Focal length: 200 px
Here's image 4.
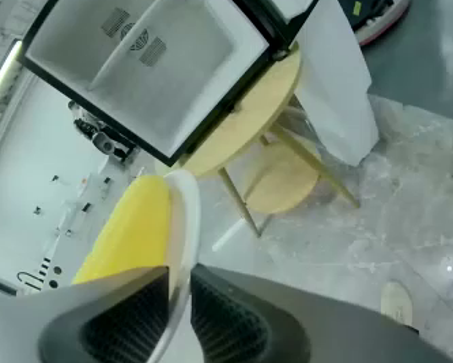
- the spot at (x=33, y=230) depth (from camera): 330.2 centimeters.
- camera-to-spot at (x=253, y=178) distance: 97.6 centimeters.
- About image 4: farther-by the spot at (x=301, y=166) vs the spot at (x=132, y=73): 28.8 centimeters.
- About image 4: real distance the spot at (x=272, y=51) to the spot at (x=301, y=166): 48.3 centimeters.
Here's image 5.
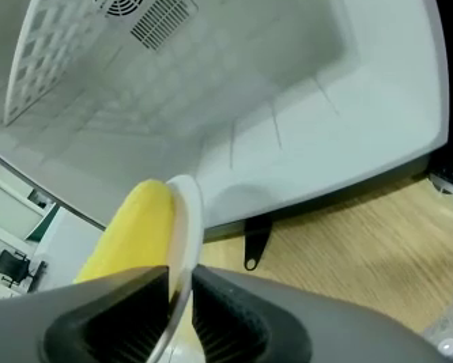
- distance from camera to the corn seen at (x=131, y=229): 13.1 centimeters.
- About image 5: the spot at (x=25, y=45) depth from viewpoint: 10.4 centimeters.
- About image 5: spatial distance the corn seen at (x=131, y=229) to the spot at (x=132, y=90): 28.9 centimeters.
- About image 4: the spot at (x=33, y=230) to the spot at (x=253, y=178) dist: 508.3 centimeters.
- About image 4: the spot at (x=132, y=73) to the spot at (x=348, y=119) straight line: 82.8 centimeters.
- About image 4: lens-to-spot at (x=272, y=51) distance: 46.8 centimeters.
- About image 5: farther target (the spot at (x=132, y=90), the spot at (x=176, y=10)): The spot at (x=132, y=90).
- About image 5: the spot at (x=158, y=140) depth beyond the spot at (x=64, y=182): 17.2 centimeters.
